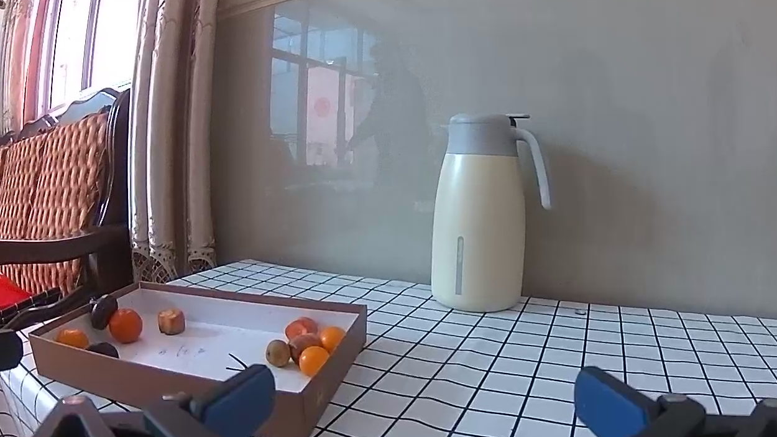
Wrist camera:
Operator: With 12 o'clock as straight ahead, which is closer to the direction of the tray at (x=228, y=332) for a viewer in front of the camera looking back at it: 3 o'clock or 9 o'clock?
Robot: 3 o'clock
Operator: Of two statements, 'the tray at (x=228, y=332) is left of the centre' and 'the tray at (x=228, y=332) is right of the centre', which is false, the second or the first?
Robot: The second
